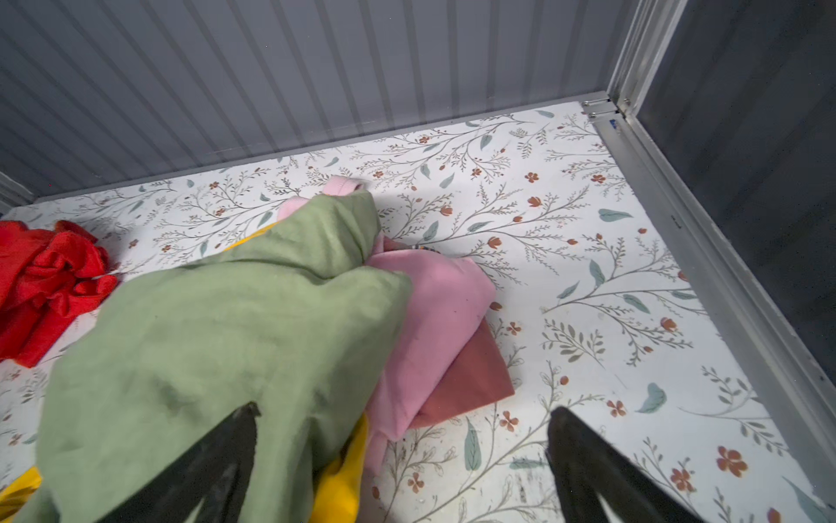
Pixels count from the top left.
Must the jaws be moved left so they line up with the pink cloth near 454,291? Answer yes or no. No
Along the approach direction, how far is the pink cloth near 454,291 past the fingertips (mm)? About 156 mm along the axis.
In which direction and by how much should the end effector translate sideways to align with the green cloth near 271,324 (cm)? Estimate: 7.5 cm to the left.
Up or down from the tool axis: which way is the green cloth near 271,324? The gripper should go down.
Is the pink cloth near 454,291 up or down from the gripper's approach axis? It's down.
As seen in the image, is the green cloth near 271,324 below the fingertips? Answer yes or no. No.
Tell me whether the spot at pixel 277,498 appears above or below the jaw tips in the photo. The spot at pixel 277,498 appears below the jaw tips in the photo.
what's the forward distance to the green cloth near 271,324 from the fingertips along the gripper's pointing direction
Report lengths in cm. Roughly 7.6 cm.
